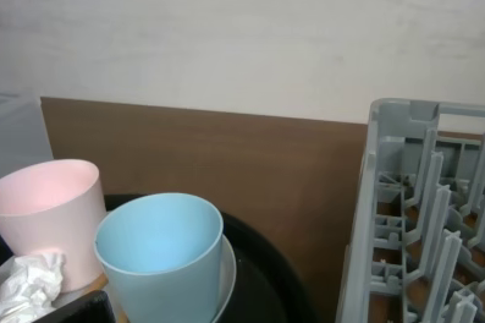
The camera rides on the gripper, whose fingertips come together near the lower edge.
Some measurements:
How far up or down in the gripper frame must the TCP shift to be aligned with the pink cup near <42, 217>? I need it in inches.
down: 2.6

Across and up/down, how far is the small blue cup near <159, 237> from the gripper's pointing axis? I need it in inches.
left: 3.9, then down: 3.5

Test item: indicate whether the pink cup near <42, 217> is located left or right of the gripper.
left

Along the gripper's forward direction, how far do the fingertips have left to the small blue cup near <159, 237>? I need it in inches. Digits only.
6.3

